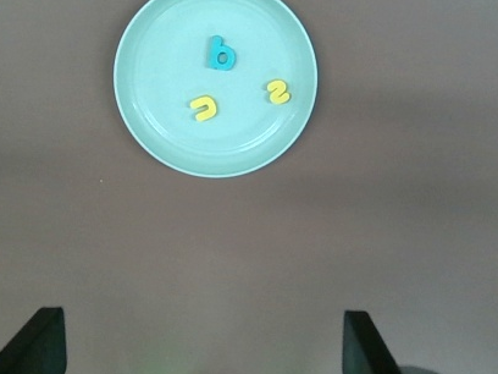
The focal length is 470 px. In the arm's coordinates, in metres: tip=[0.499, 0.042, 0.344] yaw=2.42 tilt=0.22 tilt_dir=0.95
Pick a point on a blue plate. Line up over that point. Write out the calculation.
Blue plate: at (216, 73)
Spot straight below the gripper: (217, 98)
Error right in the image ≈ -0.001 m
Error up in the image ≈ 0.026 m
Image right, in the arm's axes = (cos(yaw), sin(yaw)) = (cos(2.42), sin(2.42)) = (-0.751, 0.661)
Image up, in the arm's axes = (-sin(yaw), cos(yaw)) = (-0.661, -0.751)
Move = error right * image right + error up * image up = -0.001 * (-0.751, 0.661) + 0.026 * (-0.661, -0.751) = (-0.016, -0.020) m
Target = tip + move = (0.499, 0.042) + (-0.016, -0.020) = (0.483, 0.022) m
Distance to move = sqrt((-0.016)^2 + (-0.020)^2) = 0.026 m
Lined up before the move (within 0.02 m)? 0.026 >= 0.02, so no
